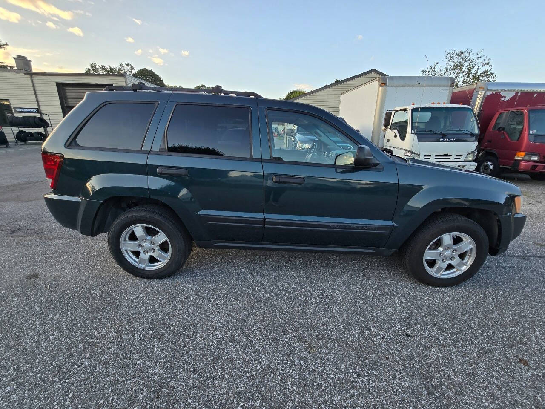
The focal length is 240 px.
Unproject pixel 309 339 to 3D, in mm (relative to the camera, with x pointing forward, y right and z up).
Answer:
(1921, 292, -1070)

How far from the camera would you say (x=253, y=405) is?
146 cm

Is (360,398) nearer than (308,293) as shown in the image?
Yes

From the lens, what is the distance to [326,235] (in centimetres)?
249

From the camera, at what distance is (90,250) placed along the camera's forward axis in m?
3.16

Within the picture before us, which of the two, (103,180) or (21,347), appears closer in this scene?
(21,347)

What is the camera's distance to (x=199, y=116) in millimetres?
2400

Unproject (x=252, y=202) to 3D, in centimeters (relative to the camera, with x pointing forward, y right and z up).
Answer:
(241, -20, 2)

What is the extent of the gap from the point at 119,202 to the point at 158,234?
0.58m

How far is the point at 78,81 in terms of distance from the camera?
1633 cm

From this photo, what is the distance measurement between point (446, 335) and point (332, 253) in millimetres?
1166

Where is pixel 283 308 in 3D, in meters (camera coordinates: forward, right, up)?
(2.26, 0.10, -0.96)

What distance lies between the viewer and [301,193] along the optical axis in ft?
7.73

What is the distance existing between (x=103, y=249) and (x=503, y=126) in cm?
1019

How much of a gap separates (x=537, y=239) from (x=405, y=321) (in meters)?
3.33

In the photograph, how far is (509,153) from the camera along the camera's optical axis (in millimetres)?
6809

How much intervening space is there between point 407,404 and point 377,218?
1.45 m

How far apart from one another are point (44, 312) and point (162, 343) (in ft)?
3.91

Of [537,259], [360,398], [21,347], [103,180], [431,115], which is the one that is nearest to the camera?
[360,398]

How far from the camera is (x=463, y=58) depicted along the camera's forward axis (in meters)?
23.3

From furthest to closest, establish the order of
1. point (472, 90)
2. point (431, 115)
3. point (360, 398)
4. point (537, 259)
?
1. point (472, 90)
2. point (431, 115)
3. point (537, 259)
4. point (360, 398)

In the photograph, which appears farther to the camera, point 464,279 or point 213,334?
point 464,279

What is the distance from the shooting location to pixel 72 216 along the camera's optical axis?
2496 mm
